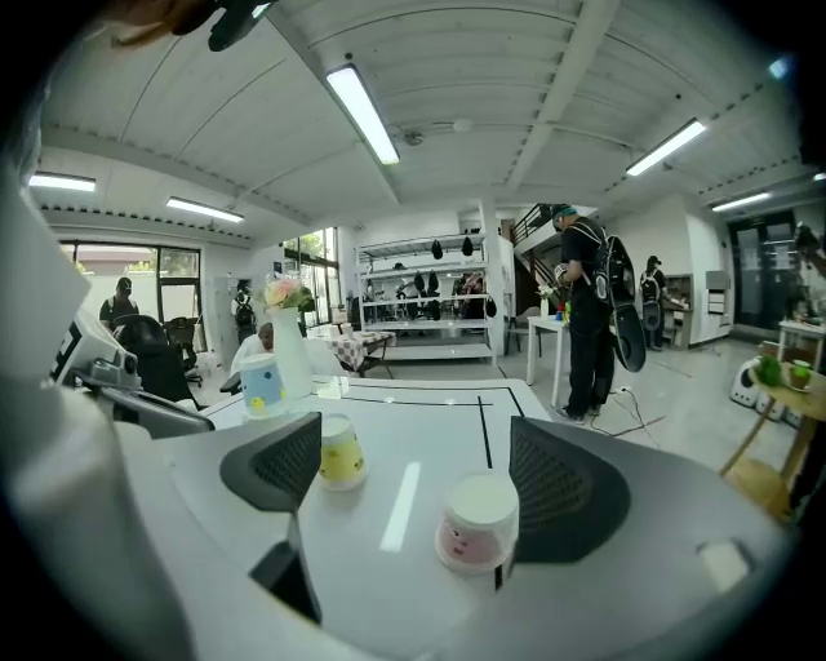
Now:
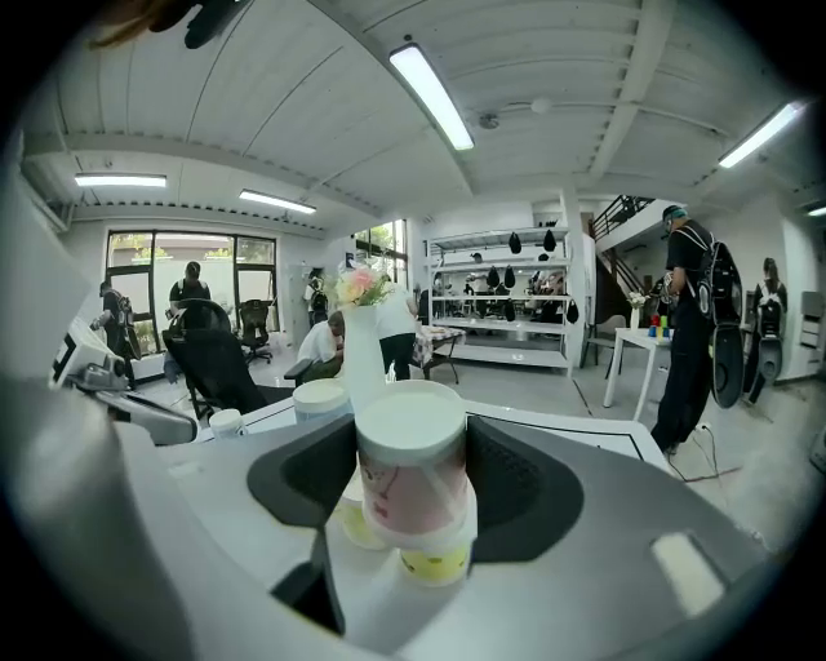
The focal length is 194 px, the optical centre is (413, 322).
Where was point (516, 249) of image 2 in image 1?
[438, 255]
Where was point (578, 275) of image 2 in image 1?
[496, 275]
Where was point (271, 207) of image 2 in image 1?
[198, 215]
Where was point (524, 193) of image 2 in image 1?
[447, 202]
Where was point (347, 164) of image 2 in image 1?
[277, 172]
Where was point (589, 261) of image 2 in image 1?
[507, 262]
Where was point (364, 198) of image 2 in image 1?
[293, 206]
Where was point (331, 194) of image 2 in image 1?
[260, 202]
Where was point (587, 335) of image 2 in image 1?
[508, 326]
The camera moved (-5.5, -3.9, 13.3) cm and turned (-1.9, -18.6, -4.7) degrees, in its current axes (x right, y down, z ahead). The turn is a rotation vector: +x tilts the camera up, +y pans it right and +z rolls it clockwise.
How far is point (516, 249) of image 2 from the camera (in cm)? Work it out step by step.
Match in image 1: (438, 255)
Lens distortion: too large to triangulate
Depth ≈ 218.8 cm
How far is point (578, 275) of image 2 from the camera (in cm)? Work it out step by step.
Match in image 1: (496, 275)
Lens distortion: too large to triangulate
Depth ≈ 213.2 cm
